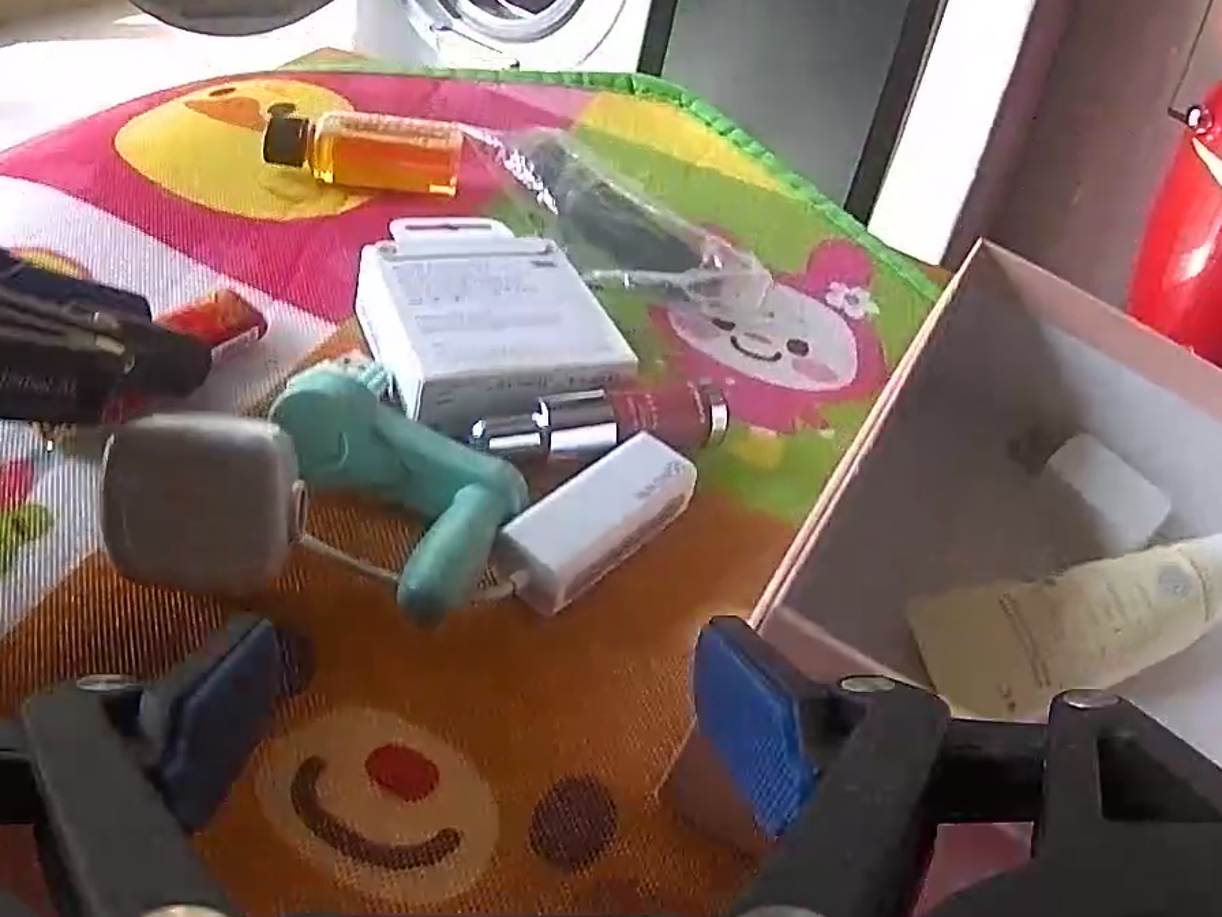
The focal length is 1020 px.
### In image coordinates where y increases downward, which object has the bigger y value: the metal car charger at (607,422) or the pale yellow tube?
The pale yellow tube

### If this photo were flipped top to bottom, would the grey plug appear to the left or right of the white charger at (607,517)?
Left

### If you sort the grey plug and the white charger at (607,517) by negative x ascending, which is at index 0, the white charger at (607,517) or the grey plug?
The white charger

